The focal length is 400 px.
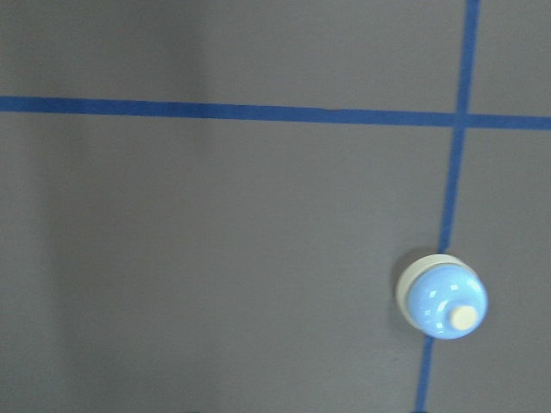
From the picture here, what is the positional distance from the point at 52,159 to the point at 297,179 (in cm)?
17.3

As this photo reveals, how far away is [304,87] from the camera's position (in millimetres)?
282

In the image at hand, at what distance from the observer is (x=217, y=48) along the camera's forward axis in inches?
10.56

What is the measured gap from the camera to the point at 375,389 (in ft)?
1.18

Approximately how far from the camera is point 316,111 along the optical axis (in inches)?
11.31

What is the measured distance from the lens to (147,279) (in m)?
0.31

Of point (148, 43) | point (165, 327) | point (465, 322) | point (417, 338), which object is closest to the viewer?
point (148, 43)

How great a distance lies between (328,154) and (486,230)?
150 mm

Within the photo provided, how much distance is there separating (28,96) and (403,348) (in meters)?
0.35

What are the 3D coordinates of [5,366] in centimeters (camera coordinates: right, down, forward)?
(-21.6, 12.8, 31.8)

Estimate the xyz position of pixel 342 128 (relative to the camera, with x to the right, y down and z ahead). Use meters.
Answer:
(0.049, -0.057, 0.293)

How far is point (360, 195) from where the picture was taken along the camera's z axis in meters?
0.31

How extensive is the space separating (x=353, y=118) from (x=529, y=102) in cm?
13.4

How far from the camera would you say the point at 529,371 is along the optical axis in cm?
37.1

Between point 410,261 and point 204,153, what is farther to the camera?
point 410,261

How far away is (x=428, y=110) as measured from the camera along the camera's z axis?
29.4 cm

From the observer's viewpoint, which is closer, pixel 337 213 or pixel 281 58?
pixel 281 58

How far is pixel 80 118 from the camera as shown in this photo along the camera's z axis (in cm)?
27.2

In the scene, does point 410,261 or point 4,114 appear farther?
point 410,261

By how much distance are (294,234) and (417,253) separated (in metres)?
0.10

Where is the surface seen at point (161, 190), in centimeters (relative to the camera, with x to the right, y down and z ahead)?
(-8.3, -1.2, 29.1)

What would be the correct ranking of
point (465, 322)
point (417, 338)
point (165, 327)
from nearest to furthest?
point (465, 322) → point (165, 327) → point (417, 338)

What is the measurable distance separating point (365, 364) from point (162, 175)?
236mm
